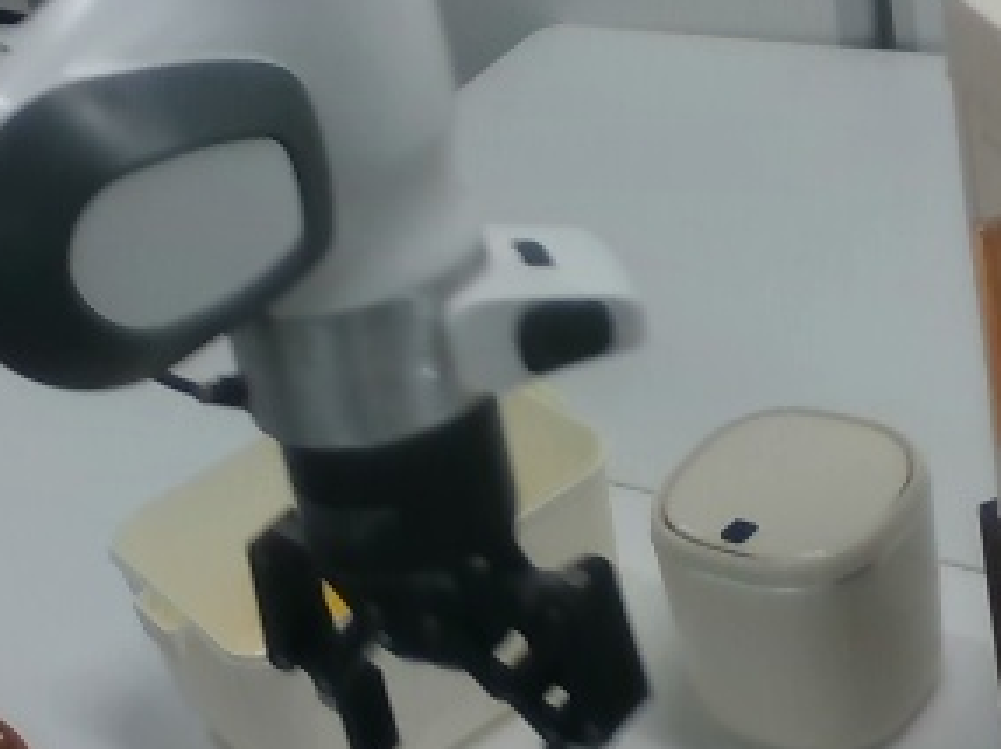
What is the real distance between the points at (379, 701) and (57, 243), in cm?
29.3
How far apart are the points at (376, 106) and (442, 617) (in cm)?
18.7
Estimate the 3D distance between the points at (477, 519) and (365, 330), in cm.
8.5
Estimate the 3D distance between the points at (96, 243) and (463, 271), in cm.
13.5
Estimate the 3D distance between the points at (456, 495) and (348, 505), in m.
0.035
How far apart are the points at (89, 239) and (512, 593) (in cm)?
21.3
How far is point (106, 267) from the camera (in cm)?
56.3
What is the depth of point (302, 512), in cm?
70.1
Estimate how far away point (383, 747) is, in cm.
80.2
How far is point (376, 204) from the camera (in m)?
0.628
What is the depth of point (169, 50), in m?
0.577
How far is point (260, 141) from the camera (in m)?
0.579
